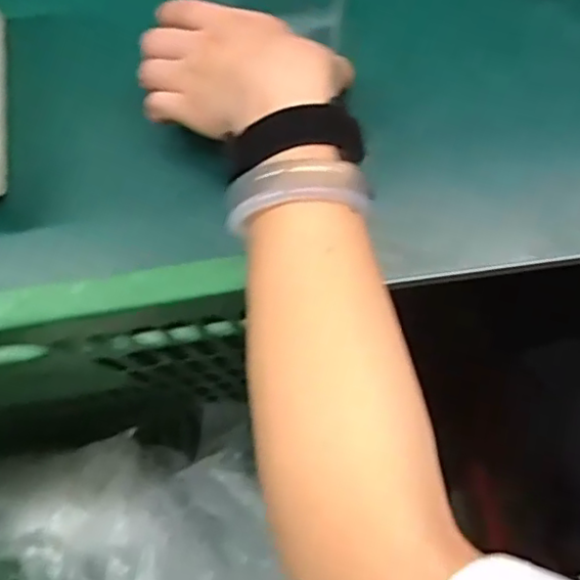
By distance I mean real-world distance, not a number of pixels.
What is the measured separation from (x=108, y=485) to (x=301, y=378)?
14.85 inches

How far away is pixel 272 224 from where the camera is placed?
0.894 ft

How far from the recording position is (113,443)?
0.607m

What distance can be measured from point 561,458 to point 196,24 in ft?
1.326

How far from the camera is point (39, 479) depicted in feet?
2.021

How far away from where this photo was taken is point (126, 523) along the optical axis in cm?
61.8

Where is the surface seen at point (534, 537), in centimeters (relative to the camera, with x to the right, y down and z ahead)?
(18.4, 18.1, 49.1)

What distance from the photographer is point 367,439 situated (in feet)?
0.852

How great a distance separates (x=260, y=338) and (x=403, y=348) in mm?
60

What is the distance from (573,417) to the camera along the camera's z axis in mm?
491

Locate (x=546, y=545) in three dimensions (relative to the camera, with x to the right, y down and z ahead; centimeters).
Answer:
(19.2, 18.7, 48.9)

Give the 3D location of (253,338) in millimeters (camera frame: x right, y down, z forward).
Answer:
(-14, 19, 275)

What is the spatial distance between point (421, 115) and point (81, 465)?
416 mm

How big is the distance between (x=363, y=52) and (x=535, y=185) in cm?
16.6

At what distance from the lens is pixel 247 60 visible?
12.33 inches

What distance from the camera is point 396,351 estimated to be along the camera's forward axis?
27.2 cm

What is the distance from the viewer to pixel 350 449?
10.17 inches
